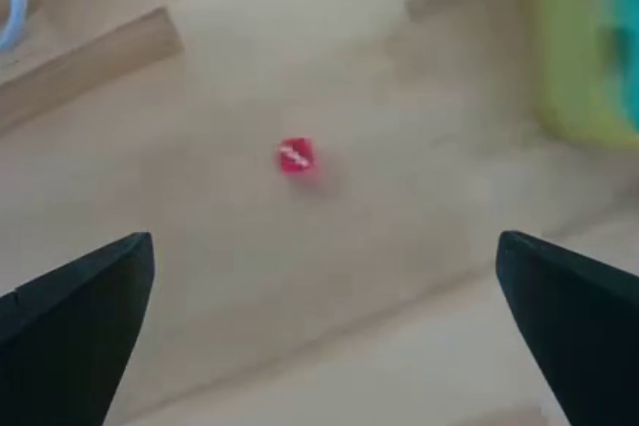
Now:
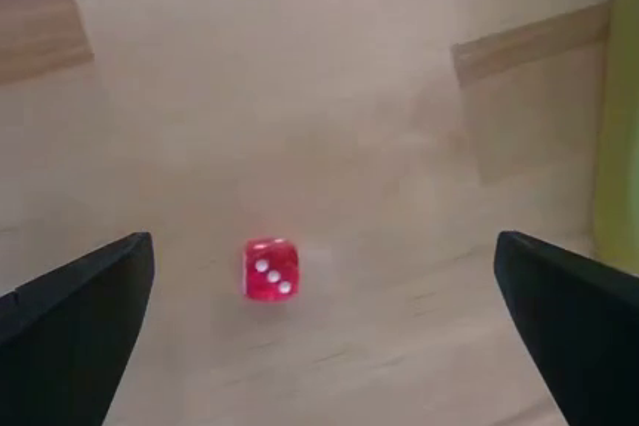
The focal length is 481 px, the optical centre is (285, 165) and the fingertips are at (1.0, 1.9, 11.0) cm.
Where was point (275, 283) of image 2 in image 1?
[299, 162]
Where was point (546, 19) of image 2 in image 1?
out of view
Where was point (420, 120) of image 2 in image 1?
[391, 50]
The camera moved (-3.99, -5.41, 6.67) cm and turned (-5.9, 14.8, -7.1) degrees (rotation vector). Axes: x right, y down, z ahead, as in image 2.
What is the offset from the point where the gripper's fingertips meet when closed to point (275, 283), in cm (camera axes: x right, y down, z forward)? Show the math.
Same point in image 1: (299, 162)
Lens distortion: small
Corrected for the turn = (299, 162) rotated by (5.9, -14.8, 7.1) degrees = (176, 105)
Shift in y = 105 - 283 = -178 px
Pixels from centre = 105 - 165 = -60 px
Depth = (focal length * move down - pixels from centre * move ahead) / shift = (481 * (-5.41) - (-60) * 6.67) / (-178) = (-2602.21 - (-400.2)) / (-178) = -2202.01 / (-178) = 12.4 cm
Right of the camera = (x - centre x) * depth / focal length = (275 - 285) * 12.4 / 481 = -0.3 cm
Down from the camera = (y - centre y) * depth / focal length = (283 - 165) * 12.4 / 481 = 3.0 cm
From the fingertips = (right, down, depth) - fingertips = (-0.3, 3.0, 12.4) - (1.0, 1.9, 11.0) = (-1.3, 1.1, 1.4) cm
Between the fingers? maybe
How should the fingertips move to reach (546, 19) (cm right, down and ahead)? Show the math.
Same point in image 1: out of view, so can't triangulate
Depth ≈ 14.0 cm
Right of the camera = (x - centre x) * depth / focal length = (546 - 285) * 14.0 / 481 = 7.6 cm
Down from the camera = (y - centre y) * depth / focal length = (19 - 165) * 14.0 / 481 = -4.2 cm
From the fingertips = (right, down, depth) - fingertips = (7.6, -4.2, 14.0) - (1.0, 1.9, 11.0) = (6.6, -6.1, 3.0) cm
Between the fingers? no
